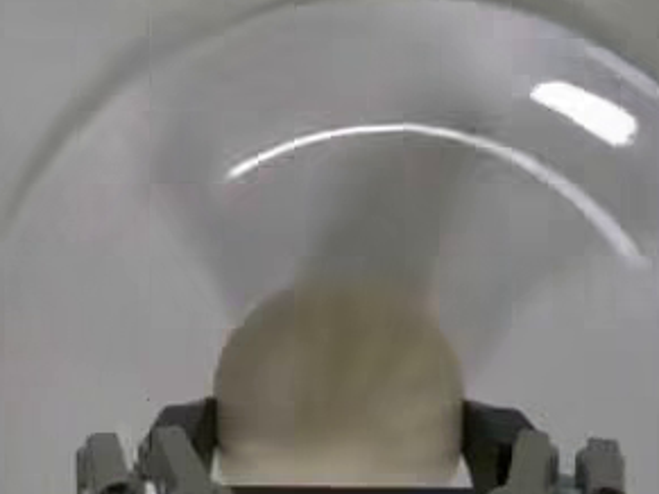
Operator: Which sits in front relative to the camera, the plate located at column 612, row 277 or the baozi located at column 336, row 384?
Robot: The baozi
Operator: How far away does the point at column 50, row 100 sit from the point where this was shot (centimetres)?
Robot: 28.0 centimetres
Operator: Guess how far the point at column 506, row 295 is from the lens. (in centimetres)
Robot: 29.1 centimetres
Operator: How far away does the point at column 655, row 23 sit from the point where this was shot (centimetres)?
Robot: 29.8 centimetres
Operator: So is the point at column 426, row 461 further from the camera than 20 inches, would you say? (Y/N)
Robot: N
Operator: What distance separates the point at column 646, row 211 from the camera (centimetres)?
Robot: 28.8 centimetres
